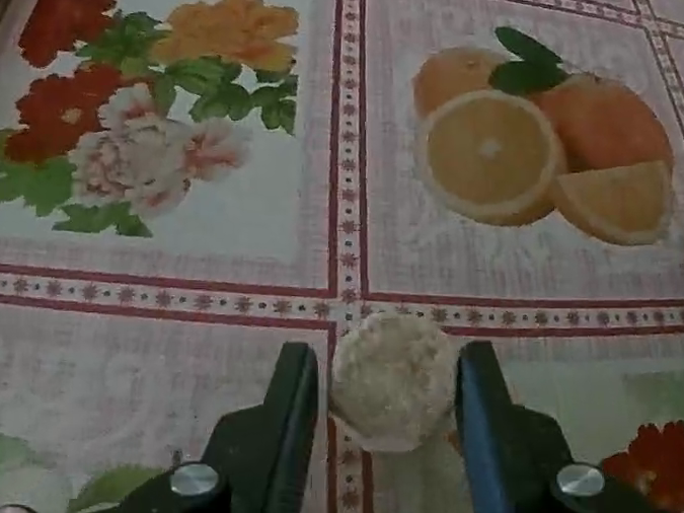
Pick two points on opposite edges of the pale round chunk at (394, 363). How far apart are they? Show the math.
Real size: about 2.9 cm
Endpoints: (386, 453), (399, 310)
Apparent size = sqrt((399 - 386)^2 + (453 - 310)^2) = 144 px
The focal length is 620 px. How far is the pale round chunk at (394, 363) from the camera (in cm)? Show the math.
Depth = focal length * real size / apparent size = 620 * 2.9 / 144 = 12.5 cm
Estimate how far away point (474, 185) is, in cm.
16.9
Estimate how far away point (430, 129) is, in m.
0.17
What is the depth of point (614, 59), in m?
0.21
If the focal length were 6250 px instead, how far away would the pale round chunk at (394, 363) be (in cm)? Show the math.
Depth = focal length * real size / apparent size = 6250 * 2.9 / 144 = 125.9 cm
